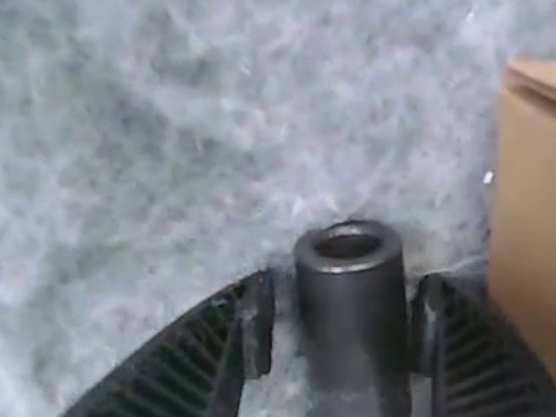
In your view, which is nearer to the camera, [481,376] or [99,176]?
[481,376]

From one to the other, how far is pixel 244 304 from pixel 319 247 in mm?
18

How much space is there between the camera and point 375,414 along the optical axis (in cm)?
11.7

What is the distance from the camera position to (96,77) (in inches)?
4.52

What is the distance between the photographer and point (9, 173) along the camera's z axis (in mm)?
120

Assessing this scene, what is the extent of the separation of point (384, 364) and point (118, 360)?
0.172 feet

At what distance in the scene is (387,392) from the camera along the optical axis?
0.377 feet

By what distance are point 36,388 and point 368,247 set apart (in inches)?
2.75

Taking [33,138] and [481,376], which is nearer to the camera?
[481,376]

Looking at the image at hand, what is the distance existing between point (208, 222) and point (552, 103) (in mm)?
64

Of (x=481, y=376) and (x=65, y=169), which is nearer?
(x=481, y=376)

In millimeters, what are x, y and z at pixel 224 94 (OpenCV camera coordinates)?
(-9, -20, 116)

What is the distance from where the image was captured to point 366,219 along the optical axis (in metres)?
0.124

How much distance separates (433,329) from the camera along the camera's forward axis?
0.356ft

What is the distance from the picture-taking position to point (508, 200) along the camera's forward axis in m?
0.119

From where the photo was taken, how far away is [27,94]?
0.379ft

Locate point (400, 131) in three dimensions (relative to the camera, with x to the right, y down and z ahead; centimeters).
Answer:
(2.2, -1.4, 11.9)

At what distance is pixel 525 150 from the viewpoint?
110 mm

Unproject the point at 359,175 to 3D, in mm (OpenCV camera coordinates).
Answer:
(15, -6, 121)

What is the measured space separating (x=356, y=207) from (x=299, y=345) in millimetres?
30
